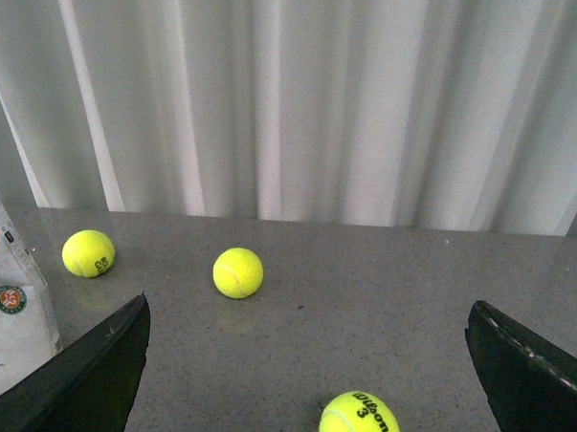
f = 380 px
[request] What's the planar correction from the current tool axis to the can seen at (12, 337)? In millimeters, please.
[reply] left 237 millimeters, then down 185 millimeters
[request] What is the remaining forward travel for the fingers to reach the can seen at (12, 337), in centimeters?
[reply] 16.1 centimeters
